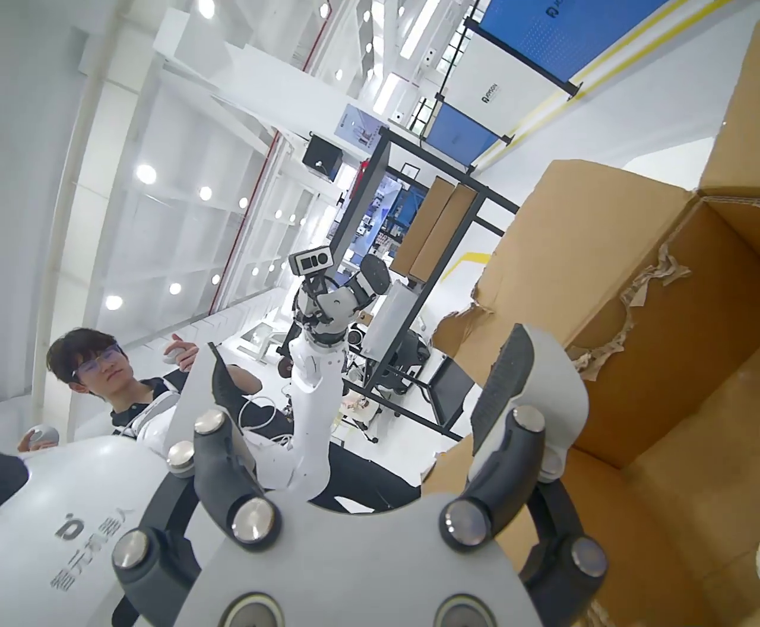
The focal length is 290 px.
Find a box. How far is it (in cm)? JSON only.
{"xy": [442, 190], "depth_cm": 87.0}
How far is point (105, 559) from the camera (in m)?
0.221
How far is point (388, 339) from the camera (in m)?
1.006
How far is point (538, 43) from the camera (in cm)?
191.1
